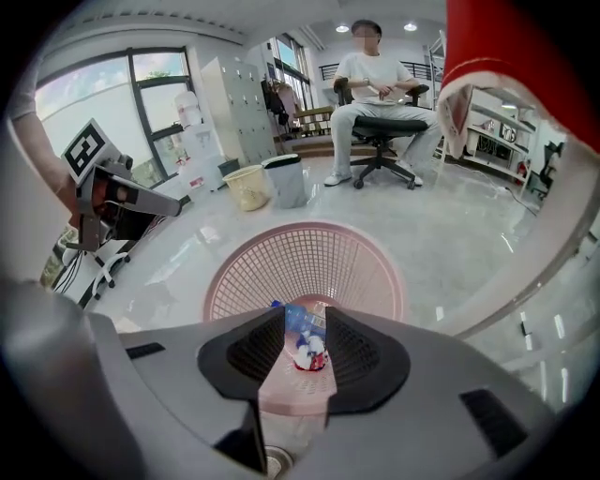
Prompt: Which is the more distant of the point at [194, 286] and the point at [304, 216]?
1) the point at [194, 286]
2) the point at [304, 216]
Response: 2

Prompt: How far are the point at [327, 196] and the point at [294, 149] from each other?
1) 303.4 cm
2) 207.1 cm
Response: 2

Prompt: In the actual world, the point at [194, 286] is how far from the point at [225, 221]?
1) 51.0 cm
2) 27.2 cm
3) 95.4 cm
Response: 1

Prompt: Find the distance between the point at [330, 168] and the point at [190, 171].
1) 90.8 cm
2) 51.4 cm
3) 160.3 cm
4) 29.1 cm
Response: 3

